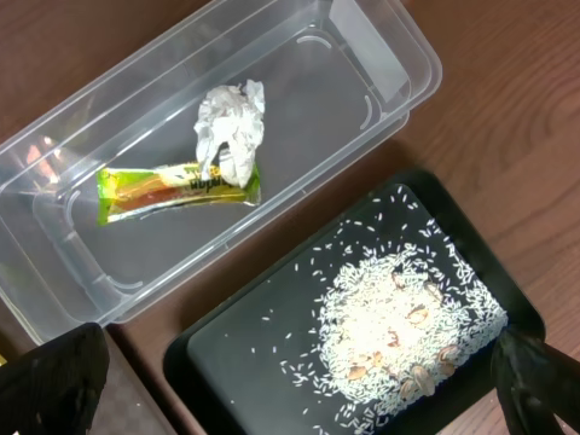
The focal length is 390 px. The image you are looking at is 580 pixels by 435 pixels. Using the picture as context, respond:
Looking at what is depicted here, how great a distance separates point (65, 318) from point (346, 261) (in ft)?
0.73

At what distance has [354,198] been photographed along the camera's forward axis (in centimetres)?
35.5

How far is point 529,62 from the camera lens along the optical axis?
0.36 m

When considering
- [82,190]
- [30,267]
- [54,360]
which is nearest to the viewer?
[54,360]

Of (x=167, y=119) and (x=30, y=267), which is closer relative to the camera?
(x=30, y=267)

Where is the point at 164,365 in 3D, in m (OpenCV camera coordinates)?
(-0.107, 0.127, 0.336)

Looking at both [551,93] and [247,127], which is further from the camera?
[551,93]

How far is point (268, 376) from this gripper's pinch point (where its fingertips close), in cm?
27.5

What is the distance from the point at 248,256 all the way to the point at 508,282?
0.23 meters

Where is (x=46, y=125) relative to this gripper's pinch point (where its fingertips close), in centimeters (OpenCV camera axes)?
(-15.7, -9.4, 15.6)

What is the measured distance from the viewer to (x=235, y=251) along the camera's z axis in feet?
1.16

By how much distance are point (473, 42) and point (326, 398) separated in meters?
0.35

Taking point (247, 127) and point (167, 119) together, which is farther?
point (167, 119)

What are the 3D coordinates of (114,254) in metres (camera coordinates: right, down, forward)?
(-0.154, 0.033, 0.346)

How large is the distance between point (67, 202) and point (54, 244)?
0.04 metres

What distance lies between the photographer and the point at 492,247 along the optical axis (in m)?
0.35

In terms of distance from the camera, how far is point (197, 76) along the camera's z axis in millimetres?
329

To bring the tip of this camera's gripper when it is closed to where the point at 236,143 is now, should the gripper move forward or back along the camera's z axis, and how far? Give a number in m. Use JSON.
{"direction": "forward", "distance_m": 0.223}

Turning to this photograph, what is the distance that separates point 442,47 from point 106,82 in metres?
0.29

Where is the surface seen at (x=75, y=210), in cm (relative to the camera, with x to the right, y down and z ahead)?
(-18.9, -0.6, 34.6)

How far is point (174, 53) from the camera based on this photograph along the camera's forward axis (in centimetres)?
27.2

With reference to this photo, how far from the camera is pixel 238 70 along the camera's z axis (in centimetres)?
35.0

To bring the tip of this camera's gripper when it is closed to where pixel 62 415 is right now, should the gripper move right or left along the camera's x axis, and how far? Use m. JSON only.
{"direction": "left", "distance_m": 0.049}

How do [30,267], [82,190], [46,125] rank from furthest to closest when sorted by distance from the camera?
[82,190], [30,267], [46,125]

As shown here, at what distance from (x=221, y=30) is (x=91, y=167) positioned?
6.46 inches

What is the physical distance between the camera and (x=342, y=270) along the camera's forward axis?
0.35 meters

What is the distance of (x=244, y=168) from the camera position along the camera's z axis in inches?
12.73
